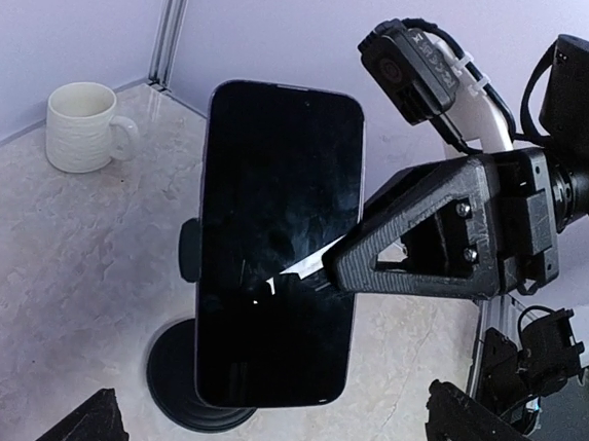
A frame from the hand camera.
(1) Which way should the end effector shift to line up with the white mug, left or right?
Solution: left
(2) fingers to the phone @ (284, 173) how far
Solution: 9.3 centimetres
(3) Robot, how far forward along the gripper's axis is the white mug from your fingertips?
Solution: 33.5 centimetres
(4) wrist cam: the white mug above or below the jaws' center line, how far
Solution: up by 1.5 centimetres
